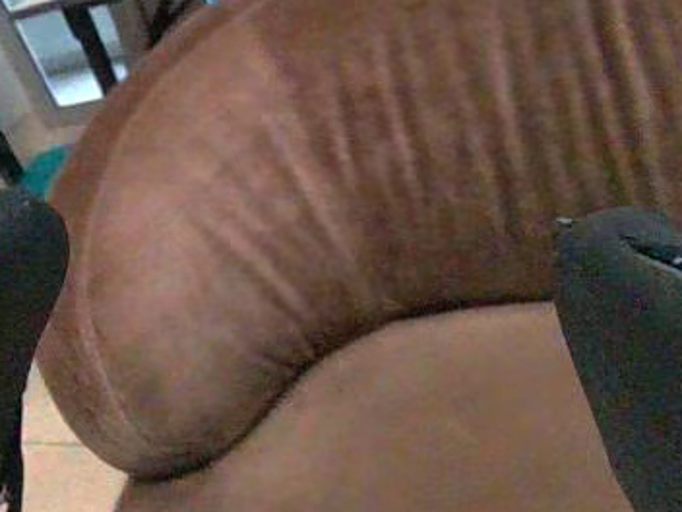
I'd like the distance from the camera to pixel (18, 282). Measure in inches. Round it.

Somewhere near 3 inches.

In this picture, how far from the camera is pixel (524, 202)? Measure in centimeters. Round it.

75 centimeters, roughly.

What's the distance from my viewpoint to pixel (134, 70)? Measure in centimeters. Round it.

About 77 centimeters from the camera.

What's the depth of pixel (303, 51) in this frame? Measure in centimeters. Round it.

I'd estimate 75 centimeters.

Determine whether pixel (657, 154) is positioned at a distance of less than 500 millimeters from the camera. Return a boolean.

False

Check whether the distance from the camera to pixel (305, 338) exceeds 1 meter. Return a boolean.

False

